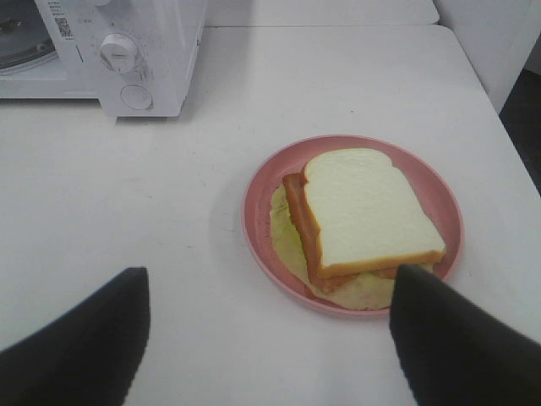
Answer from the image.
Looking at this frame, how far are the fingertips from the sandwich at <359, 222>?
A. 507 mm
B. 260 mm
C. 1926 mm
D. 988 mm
B

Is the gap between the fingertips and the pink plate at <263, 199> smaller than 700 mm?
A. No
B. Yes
B

